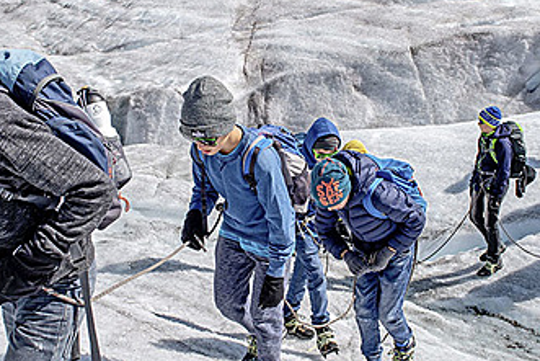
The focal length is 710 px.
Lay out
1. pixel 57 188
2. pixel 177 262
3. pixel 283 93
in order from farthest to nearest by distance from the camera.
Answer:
pixel 283 93
pixel 177 262
pixel 57 188

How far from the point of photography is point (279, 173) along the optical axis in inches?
178

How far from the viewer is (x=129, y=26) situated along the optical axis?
1600cm

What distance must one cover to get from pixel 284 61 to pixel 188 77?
1956 mm

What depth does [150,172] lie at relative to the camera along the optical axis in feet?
37.4

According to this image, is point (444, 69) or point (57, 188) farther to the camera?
point (444, 69)

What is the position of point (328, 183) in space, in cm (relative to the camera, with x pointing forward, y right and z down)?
(480, 39, 2)

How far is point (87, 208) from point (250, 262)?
94.6 inches

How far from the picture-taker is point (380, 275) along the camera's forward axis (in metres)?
5.31

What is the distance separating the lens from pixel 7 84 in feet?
9.06

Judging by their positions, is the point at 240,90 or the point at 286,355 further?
the point at 240,90

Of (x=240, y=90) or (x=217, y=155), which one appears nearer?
(x=217, y=155)

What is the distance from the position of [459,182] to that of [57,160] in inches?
323

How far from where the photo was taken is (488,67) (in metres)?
14.3

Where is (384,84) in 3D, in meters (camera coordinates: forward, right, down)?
(14.03, 2.25, -1.90)

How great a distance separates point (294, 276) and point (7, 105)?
161 inches

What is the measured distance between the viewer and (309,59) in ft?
46.3

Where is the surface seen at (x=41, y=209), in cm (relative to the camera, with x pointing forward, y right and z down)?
(274, -88, 11)

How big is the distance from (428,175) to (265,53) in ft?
17.7

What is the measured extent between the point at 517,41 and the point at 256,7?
18.9 ft

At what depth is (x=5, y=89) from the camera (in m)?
2.73

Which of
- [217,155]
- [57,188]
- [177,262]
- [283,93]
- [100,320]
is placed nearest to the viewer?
[57,188]

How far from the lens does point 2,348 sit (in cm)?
500
